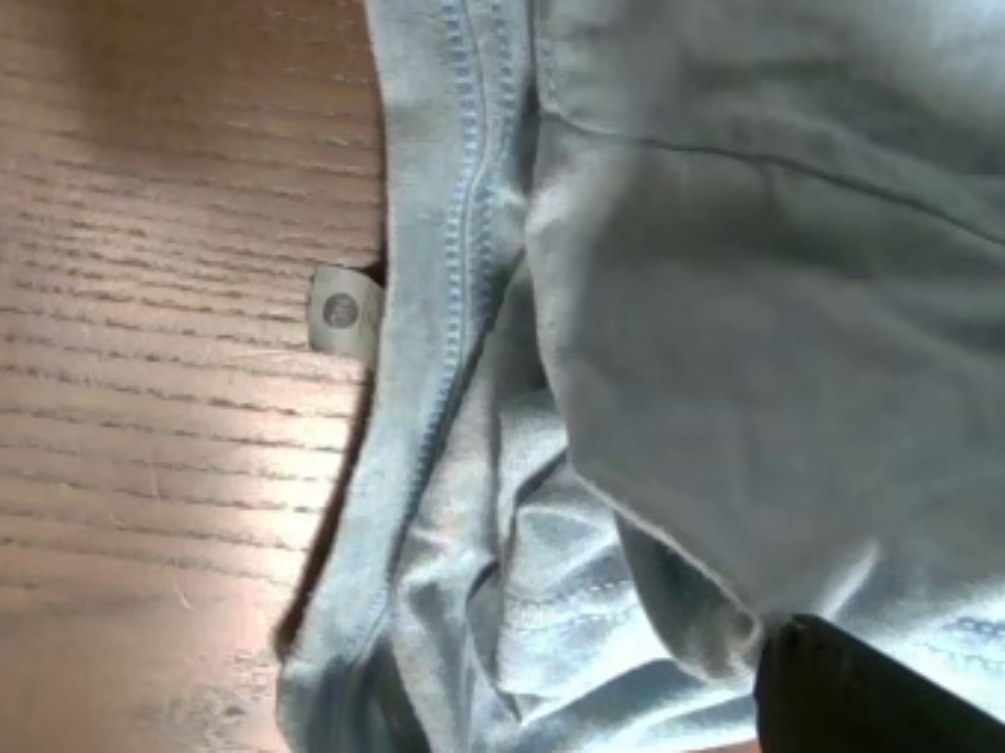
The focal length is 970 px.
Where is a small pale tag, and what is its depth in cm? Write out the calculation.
Location: (348, 297)
Opposite edges: (345, 271), (345, 354)
Size in the image = 354 - 271 = 83 px
Actual size ≈ 1.5 cm
Distance = focal length × actual size / size in the image = 970 × 1.5 / 83 = 17.5 cm
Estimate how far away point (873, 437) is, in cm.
16.5
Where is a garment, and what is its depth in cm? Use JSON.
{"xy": [849, 63], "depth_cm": 15.7}
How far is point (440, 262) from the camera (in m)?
0.166
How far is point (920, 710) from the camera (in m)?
0.072
